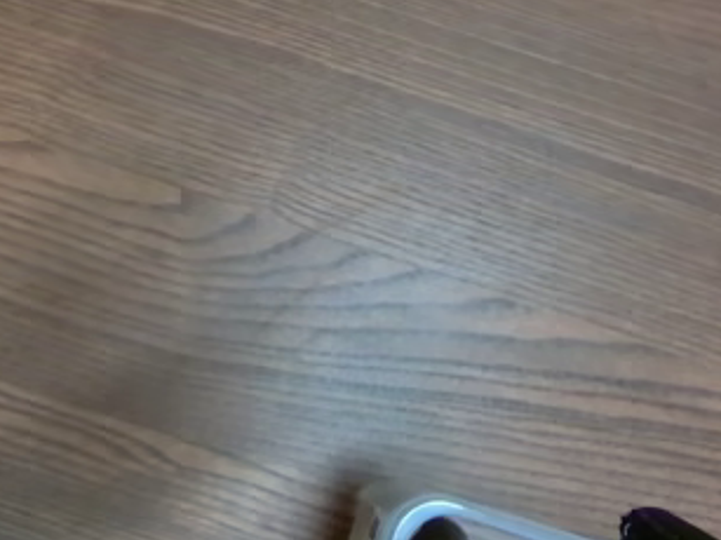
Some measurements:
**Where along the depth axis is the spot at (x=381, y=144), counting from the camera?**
about 16.4 in

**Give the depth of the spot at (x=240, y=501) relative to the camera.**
about 15.1 in

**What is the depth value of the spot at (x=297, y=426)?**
about 15.5 in

